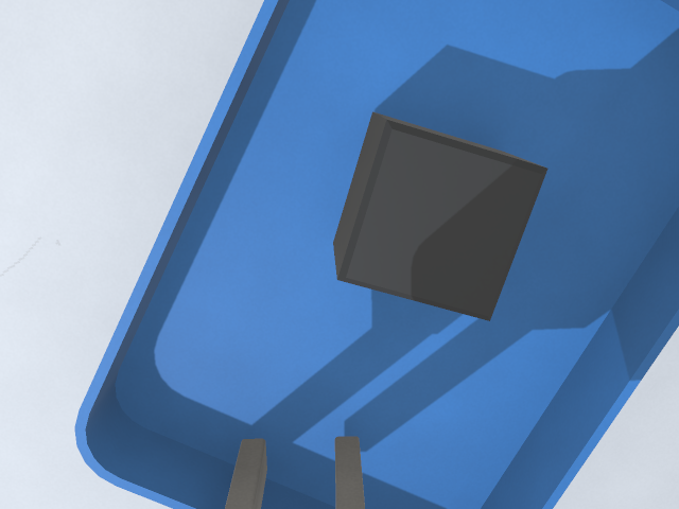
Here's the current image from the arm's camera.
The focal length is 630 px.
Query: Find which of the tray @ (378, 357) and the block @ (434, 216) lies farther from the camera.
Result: Farther: the tray
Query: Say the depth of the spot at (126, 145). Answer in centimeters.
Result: Depth: 15.8 cm.
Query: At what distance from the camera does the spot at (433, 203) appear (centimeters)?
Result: Roughly 12.6 cm from the viewpoint.
